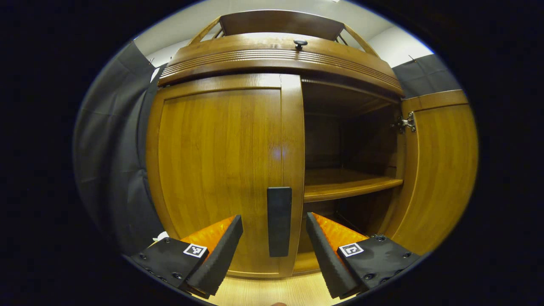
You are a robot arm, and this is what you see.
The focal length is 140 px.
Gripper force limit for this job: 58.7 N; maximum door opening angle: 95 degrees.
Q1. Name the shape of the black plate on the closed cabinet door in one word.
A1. Rectangle

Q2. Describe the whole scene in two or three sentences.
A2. A wooden cabinet fills most of a wide, rounded camera view, with its left door closed and its right door swung open to show a bare wooden shelf. Two gripper jaws with black-and-white square markers reach in from the bottom. Dark fabric-like material hangs at the left, and a pale wall is visible behind.

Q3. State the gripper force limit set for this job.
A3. 58.7 N

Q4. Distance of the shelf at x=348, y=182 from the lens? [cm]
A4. Approx. 26.5 cm.

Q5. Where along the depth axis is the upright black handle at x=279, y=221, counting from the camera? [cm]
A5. Approx. 17.0 cm.

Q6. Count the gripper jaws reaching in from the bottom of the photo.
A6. There are two gripper jaws.

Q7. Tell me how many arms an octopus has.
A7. An octopus has eight arms.

